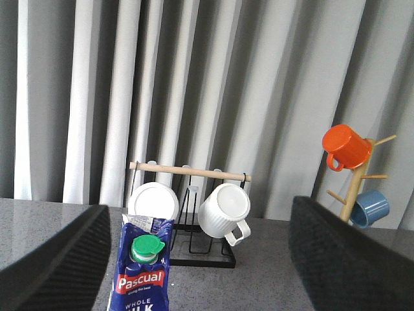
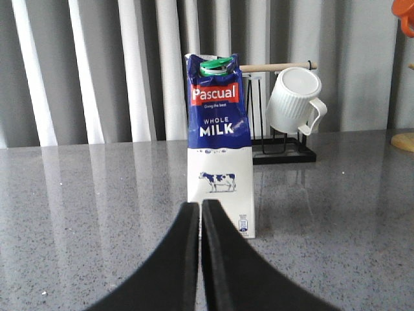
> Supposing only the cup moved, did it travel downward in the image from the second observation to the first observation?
yes
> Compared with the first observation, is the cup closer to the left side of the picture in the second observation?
no
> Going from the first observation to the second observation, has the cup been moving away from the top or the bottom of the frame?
the bottom
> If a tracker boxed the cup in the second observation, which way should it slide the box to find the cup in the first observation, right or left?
left
